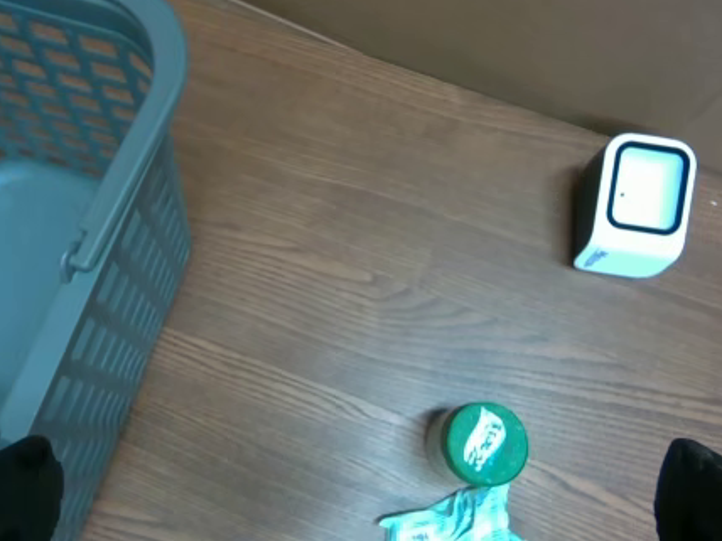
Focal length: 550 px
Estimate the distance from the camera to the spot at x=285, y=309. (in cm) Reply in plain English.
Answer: The depth is 54.2 centimeters.
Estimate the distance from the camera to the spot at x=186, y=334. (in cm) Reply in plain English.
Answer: The depth is 52.6 centimeters.
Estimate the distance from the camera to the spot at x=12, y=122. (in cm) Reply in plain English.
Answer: The depth is 47.4 centimeters.
